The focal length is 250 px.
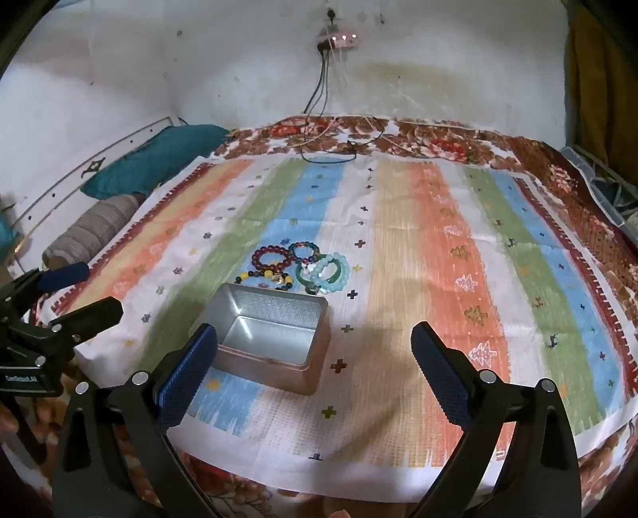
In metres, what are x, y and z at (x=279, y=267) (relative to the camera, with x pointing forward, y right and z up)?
(0.412, -0.065, -0.011)

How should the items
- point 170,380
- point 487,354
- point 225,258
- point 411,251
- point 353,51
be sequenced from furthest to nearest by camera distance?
point 353,51 → point 225,258 → point 411,251 → point 487,354 → point 170,380

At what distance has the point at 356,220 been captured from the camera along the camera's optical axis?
0.486m

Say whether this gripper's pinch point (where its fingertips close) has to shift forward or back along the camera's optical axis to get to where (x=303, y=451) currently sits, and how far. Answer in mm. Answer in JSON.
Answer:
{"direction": "forward", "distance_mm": 57}

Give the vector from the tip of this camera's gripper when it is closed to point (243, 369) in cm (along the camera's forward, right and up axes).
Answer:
(11.2, -8.3, -8.3)

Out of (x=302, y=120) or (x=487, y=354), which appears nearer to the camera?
(x=487, y=354)

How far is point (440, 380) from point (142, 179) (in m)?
0.979

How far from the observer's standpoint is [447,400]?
2.76 inches

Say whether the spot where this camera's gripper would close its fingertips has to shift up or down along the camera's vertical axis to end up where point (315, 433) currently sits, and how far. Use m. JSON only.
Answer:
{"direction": "down", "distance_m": 0.138}

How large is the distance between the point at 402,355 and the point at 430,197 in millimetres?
422

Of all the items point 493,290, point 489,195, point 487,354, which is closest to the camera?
point 487,354

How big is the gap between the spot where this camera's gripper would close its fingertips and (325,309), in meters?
0.135

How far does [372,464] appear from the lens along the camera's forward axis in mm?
170

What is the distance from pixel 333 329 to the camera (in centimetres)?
31.3

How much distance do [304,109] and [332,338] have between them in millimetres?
1042

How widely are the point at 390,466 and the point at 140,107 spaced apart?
1574mm

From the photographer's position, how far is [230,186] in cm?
68.9

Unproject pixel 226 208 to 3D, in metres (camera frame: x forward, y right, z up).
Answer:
(0.590, -0.236, 0.134)

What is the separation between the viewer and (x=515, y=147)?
0.696 meters

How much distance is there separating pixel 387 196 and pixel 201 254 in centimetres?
43.6

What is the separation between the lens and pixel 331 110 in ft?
3.139

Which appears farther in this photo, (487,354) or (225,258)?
(225,258)

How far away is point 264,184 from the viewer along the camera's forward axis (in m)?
0.667

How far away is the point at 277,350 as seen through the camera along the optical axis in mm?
293

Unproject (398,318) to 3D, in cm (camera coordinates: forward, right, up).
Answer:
(31.0, 10.8, -7.8)

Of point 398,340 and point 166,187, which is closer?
point 398,340

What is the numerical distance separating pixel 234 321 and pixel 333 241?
0.742 ft
